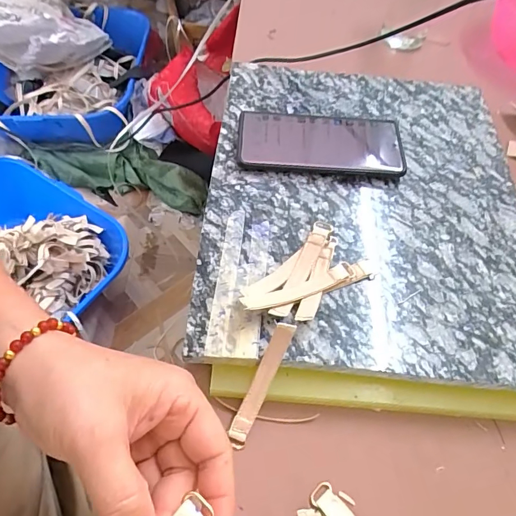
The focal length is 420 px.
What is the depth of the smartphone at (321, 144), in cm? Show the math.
Edges: (237, 143), (404, 155)
Real size parallel to the image plane ≈ 16.5 cm
Size in pixels = √((404 − 237)² + (155 − 143)²) = 167 px
Depth = focal length × real size ÷ size in pixels = 420 × 16.5 ÷ 167 = 41.5 cm
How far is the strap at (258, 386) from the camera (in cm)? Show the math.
Edges: (287, 323), (232, 447)
Real size parallel to the image plane ≈ 9.7 cm
Size in pixels = √((287 − 232)² + (447 − 323)²) = 136 px
Depth = focal length × real size ÷ size in pixels = 420 × 9.7 ÷ 136 = 30.0 cm
